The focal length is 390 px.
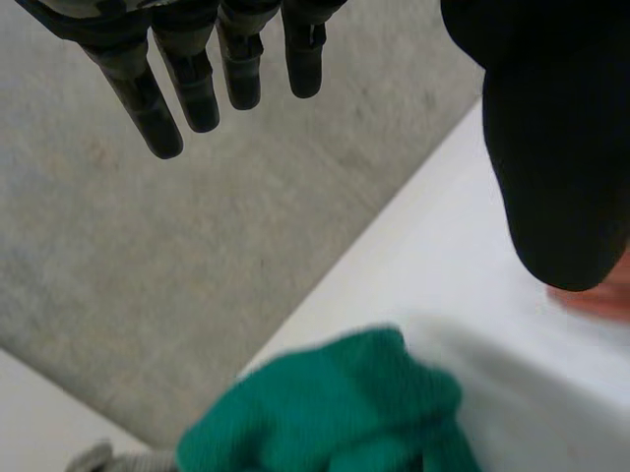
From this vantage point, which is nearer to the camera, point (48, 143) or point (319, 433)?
point (319, 433)

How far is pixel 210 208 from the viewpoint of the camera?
0.642 meters

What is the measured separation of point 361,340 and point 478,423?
3.43 inches

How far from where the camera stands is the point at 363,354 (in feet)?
0.756

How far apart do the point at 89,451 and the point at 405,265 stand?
393 millimetres

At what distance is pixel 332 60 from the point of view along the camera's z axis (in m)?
0.662

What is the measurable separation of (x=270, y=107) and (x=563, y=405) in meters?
0.578

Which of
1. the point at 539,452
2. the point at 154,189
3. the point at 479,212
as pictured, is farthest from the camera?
the point at 154,189

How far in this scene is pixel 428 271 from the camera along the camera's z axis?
16.14 inches

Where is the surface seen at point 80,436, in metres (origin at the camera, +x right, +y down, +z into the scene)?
(-0.353, 0.296, 0.574)

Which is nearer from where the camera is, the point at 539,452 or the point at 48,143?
the point at 539,452

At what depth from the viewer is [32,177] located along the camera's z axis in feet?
1.907

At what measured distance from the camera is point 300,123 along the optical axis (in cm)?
66.0

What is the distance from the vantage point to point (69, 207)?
59.6 cm

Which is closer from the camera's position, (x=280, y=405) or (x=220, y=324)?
(x=280, y=405)

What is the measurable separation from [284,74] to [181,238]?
324mm

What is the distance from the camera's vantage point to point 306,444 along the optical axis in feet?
0.745

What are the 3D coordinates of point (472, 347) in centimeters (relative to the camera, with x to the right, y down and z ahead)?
(11.6, 8.1, 28.6)

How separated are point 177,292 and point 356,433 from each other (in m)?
0.499

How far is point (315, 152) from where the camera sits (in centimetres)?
67.1

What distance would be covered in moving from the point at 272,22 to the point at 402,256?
446mm

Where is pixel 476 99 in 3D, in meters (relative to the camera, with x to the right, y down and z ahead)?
(0.304, -0.264, 0.727)

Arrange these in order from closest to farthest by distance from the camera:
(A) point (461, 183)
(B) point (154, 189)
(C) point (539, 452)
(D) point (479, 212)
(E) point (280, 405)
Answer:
(C) point (539, 452)
(E) point (280, 405)
(D) point (479, 212)
(A) point (461, 183)
(B) point (154, 189)
